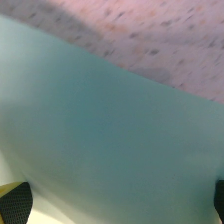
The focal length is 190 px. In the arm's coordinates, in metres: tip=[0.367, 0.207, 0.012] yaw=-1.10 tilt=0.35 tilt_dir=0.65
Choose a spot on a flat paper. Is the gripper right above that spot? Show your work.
Flat paper: at (110, 148)
Going straight down, the gripper lands at: (124, 187)
Error right in the image ≈ -0.006 m
Error up in the image ≈ 0.021 m
Image right, in the arm's axes = (cos(yaw), sin(yaw)) = (cos(-1.10), sin(-1.10)) = (0.454, -0.891)
Image up, in the arm's axes = (-sin(yaw), cos(yaw)) = (0.891, 0.454)
Move = error right × image right + error up × image up = -0.006 × (0.454, -0.891) + 0.021 × (0.891, 0.454) = (0.016, 0.015) m
Goal = tip + move = (0.367, 0.207) + (0.016, 0.015) = (0.383, 0.222) m
Distance to move = √(0.016² + 0.015²) = 0.022 m
Lined up (within 0.02 m)? 0.022 ≥ 0.02, so no
